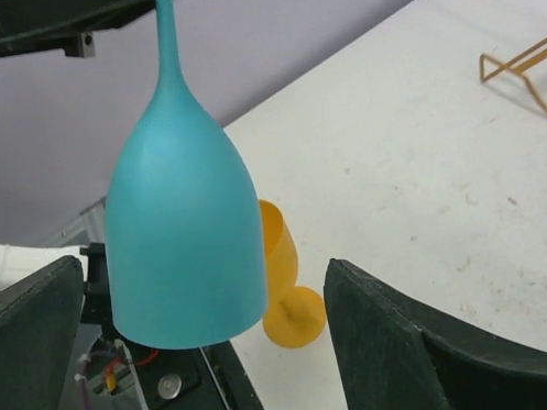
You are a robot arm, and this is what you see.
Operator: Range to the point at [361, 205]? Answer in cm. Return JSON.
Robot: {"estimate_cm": 61.5}
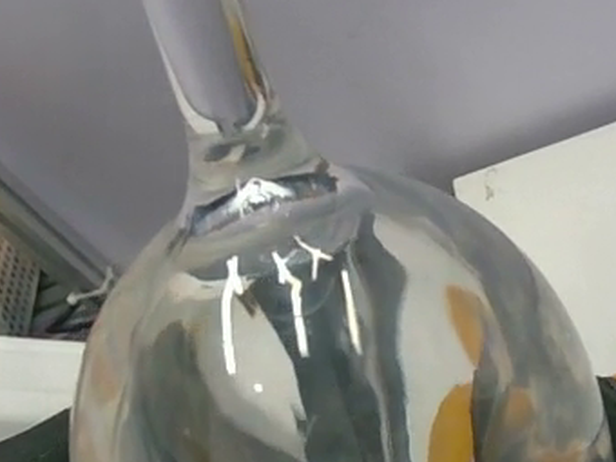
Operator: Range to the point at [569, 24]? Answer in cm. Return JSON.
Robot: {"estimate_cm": 58.0}
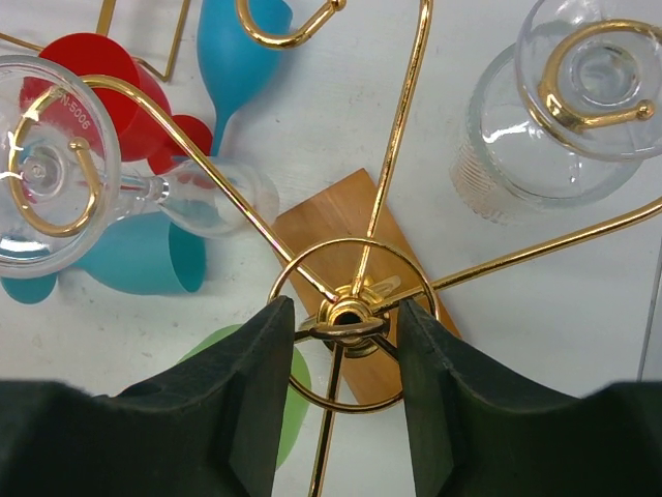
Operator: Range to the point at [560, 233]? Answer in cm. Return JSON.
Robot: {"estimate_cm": 44.9}
